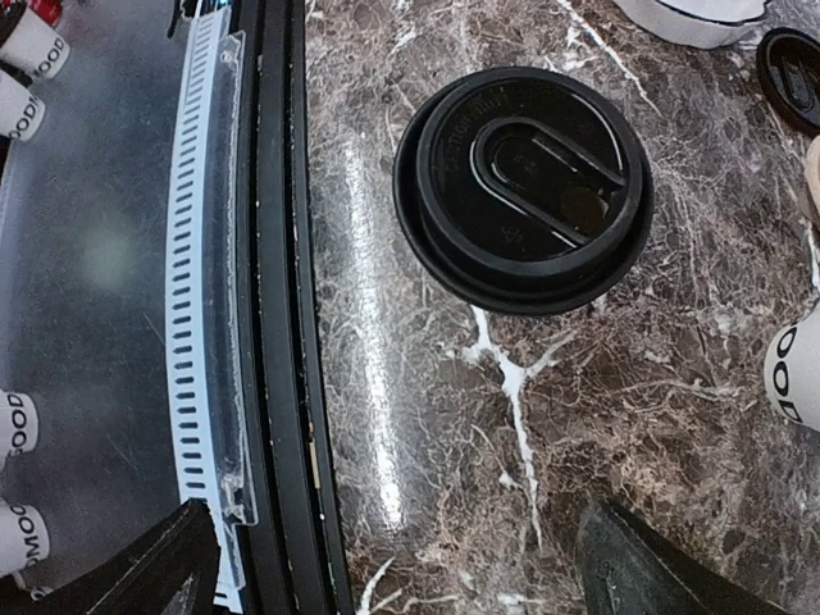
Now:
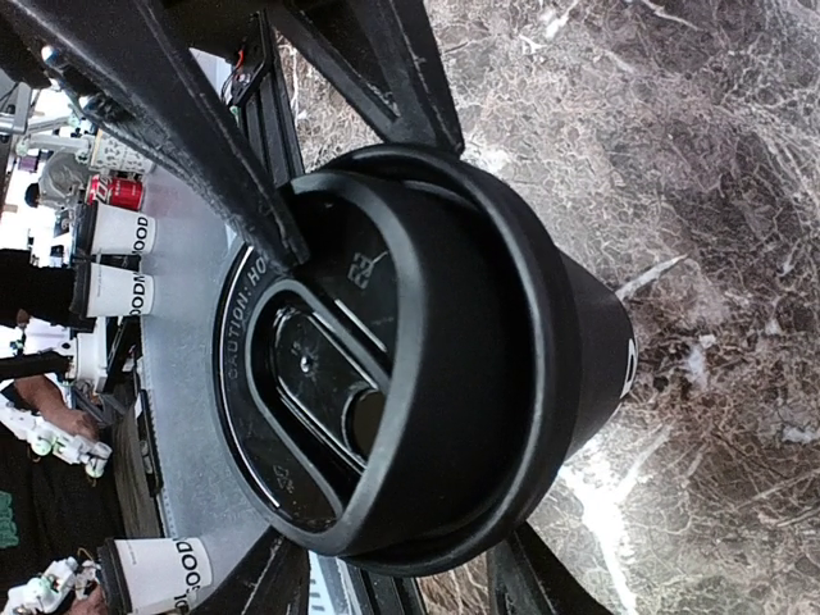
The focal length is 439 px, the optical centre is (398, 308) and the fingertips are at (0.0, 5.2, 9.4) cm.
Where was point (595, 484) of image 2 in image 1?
[516, 360]
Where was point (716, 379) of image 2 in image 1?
[610, 310]
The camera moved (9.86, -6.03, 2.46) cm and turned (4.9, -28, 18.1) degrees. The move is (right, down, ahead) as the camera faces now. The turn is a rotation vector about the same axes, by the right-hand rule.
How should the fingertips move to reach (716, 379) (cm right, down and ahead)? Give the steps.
In image 1: (610, 310)
Lens distortion: too large to triangulate
Estimated depth ≈ 12.2 cm
Right of the camera ≈ 10.9 cm
Down from the camera ≈ 2.5 cm
From the fingertips = (right, down, depth) - fingertips = (10.9, 2.5, 12.2) - (0.0, 5.2, 9.4) = (10.9, -2.7, 2.8) cm
Would the fingertips close on that exact spot? no
